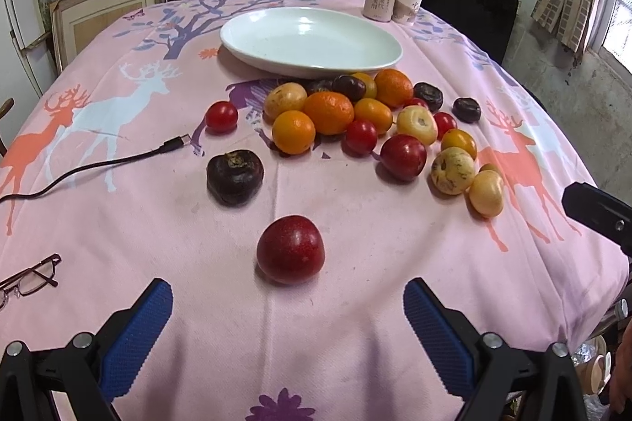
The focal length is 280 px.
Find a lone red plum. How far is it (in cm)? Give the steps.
Location: (290, 250)
Edges: (284, 217), (295, 285)
Size in the image = √((295 - 284)² + (285 - 217)²) = 69 px
Actual size ≈ 4.0 cm
Distance = focal length × actual size / size in the image = 280 × 4.0 / 69 = 16.2 cm
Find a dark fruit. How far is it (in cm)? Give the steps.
Location: (235, 178)
Edges: (207, 187), (264, 171)
Size in the image = √((264 - 207)² + (187 - 171)²) = 59 px
Actual size ≈ 4.4 cm
Distance = focal length × actual size / size in the image = 280 × 4.4 / 59 = 20.9 cm
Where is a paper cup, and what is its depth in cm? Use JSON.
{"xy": [407, 5], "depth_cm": 47.1}
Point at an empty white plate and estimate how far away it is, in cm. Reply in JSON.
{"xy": [312, 39], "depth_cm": 38.2}
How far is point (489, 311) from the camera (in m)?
0.155
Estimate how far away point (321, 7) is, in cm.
51.9
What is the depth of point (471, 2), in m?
1.187
